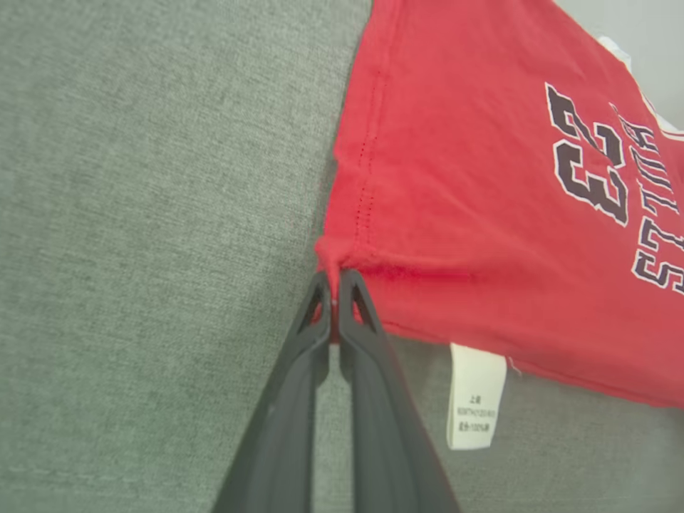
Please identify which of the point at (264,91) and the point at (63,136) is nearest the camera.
The point at (63,136)
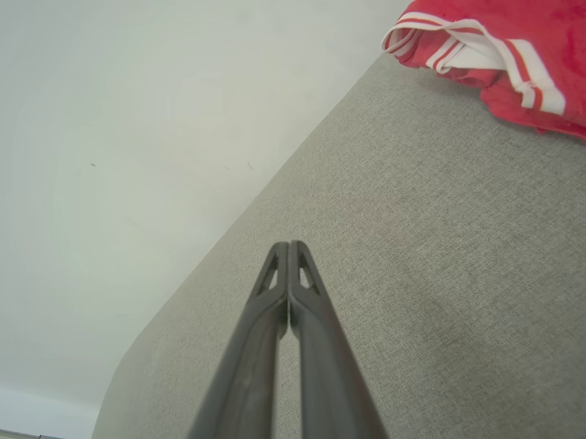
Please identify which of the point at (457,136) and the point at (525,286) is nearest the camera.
The point at (525,286)
